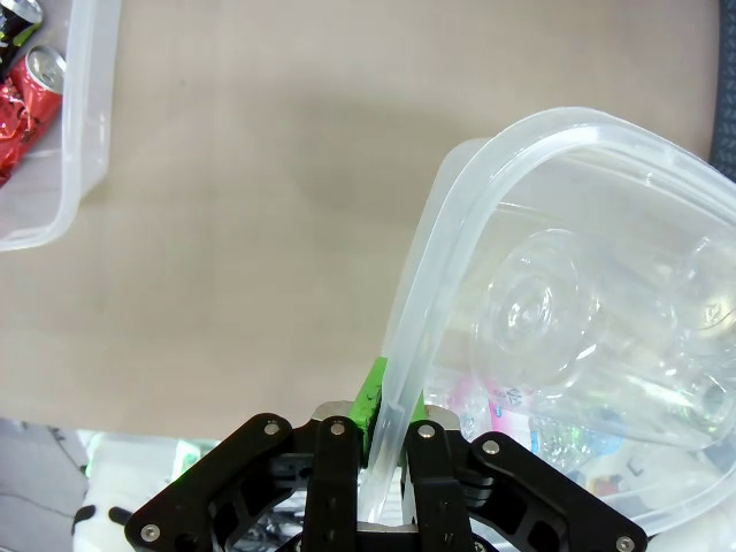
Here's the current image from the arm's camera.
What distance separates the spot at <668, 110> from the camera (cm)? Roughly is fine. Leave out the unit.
32
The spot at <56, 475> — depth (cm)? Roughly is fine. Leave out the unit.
150
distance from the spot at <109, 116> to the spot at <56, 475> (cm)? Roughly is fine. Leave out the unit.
214
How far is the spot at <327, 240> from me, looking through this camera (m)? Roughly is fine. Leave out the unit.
0.33
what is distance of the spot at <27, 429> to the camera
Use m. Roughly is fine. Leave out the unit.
1.37
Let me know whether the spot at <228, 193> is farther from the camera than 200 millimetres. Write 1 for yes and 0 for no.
1
